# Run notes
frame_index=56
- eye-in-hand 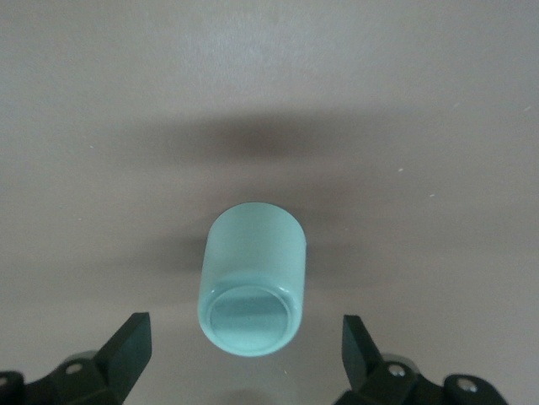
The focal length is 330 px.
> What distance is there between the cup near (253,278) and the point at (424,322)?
I get 7.4 inches.
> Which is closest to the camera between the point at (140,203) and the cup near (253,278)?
The cup near (253,278) is nearer.
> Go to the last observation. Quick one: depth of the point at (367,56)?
It's roughly 8.1 inches from the lens.
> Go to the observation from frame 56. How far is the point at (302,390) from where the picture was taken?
Roughly 11.8 inches from the viewpoint.
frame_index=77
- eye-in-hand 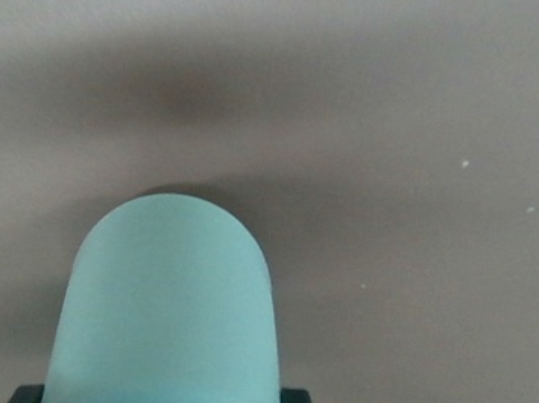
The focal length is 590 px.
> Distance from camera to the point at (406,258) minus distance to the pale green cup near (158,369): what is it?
The point at (406,258) is farther by 3.8 inches.
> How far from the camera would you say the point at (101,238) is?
The camera is 7.5 inches from the point at (101,238).
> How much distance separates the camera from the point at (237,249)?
The camera is 7.4 inches from the point at (237,249).
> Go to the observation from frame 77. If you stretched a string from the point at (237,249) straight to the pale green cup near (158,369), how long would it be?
That's roughly 2.5 inches.
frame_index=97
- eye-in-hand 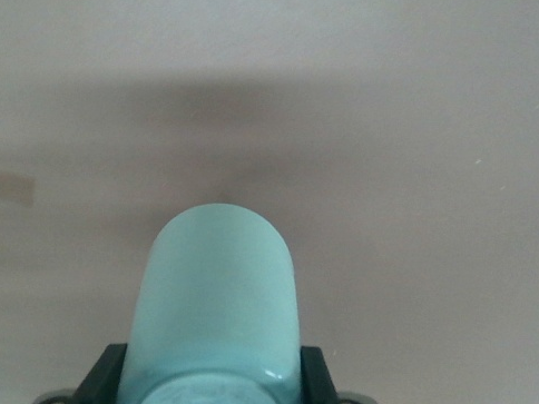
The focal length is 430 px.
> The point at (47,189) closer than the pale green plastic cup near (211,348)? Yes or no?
no
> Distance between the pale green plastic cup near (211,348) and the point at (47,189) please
Best guess: 9.8 inches.
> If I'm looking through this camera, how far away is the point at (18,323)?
I'd say 14.0 inches.
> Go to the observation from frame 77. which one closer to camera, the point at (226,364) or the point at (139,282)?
Closer: the point at (226,364)
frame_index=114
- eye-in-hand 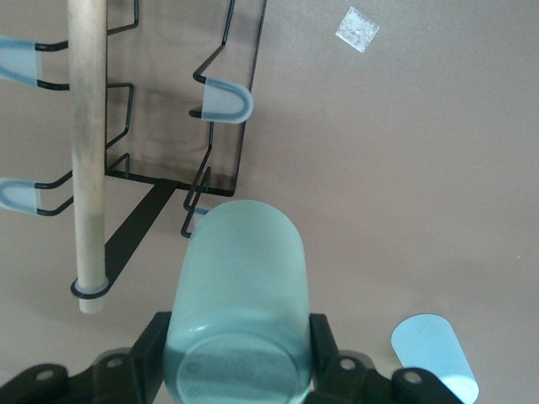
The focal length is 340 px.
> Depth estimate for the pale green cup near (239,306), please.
Looks like 5.1 inches.
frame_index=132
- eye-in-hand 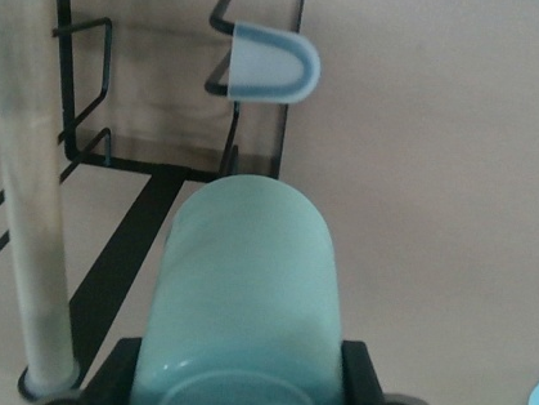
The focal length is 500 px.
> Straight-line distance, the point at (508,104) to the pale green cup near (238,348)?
Looks like 9.1 inches.
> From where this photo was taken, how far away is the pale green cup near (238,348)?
About 5.1 inches from the camera.
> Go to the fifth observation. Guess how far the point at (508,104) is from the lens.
Depth: 11.1 inches.
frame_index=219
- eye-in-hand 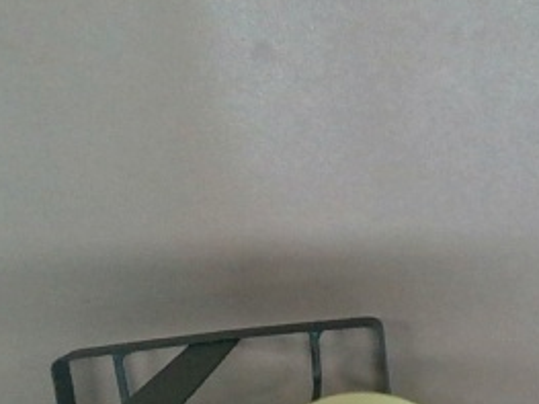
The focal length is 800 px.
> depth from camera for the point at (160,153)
The camera is 12.8 inches from the point at (160,153).
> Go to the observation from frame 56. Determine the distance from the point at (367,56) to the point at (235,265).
About 6.0 inches apart.
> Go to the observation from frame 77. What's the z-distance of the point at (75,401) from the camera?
4.9 inches.
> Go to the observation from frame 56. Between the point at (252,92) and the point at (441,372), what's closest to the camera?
Looks like the point at (252,92).
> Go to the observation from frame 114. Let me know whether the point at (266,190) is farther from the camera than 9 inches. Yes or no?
yes
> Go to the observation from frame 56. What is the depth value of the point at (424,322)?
It's about 10.8 inches away.
